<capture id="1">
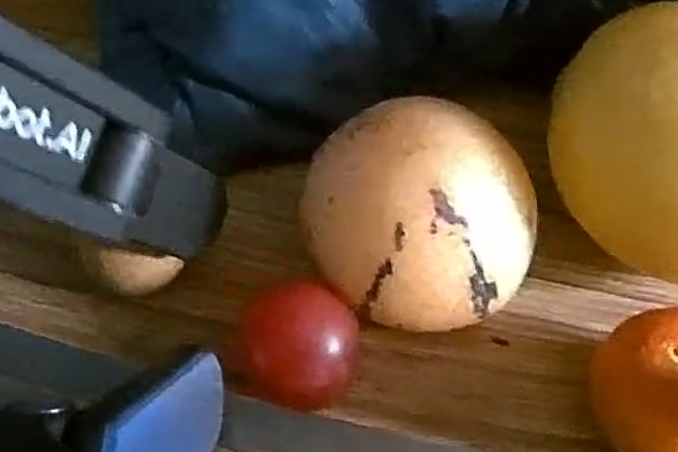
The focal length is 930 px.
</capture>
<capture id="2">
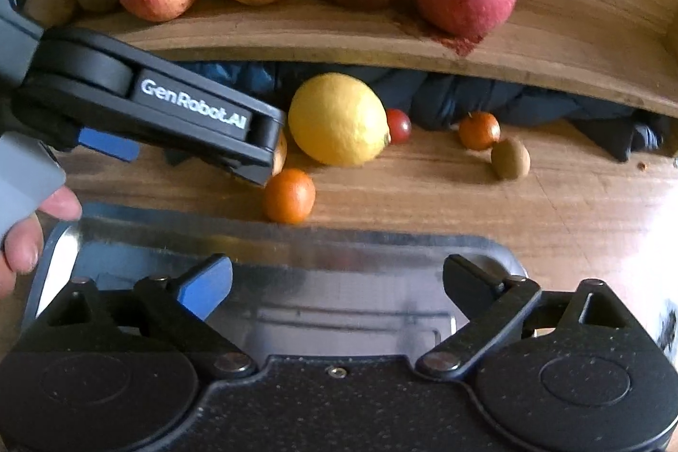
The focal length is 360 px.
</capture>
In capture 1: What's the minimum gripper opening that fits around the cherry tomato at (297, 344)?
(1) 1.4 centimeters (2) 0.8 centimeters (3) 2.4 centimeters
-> 3
